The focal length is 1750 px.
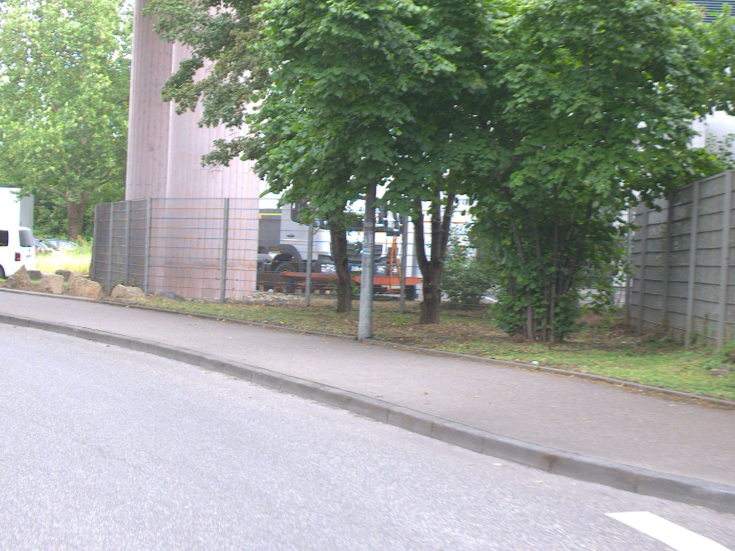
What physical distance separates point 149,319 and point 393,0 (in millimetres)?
9824

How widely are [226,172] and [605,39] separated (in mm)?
18170

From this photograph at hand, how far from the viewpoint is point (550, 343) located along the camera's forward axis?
2344cm

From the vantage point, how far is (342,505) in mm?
10024

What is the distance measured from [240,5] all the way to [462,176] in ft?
29.8

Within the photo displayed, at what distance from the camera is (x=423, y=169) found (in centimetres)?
2168

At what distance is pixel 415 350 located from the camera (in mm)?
21908

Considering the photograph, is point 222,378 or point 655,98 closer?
point 222,378

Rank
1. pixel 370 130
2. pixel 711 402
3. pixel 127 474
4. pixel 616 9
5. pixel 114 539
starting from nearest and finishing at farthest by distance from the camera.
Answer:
pixel 114 539 → pixel 127 474 → pixel 711 402 → pixel 616 9 → pixel 370 130

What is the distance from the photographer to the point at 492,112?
73.3 ft

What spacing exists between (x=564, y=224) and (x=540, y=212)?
446mm

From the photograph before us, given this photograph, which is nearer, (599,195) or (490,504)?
(490,504)

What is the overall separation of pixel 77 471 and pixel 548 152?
11.5 m

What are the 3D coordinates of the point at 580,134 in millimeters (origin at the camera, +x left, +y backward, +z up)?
(-2507, -20671, 1650)

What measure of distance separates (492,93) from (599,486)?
36.8 feet

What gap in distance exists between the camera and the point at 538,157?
2209cm

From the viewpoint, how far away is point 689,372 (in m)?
18.3

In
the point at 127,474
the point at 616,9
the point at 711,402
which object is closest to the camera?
the point at 127,474

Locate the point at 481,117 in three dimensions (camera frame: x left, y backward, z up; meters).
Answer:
(-1.44, -22.13, 1.98)

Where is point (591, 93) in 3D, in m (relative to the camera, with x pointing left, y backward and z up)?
(-2.57, -20.12, 2.08)

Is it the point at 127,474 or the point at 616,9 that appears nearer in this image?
the point at 127,474

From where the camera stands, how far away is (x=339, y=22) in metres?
20.0

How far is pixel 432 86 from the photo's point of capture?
20.6 metres
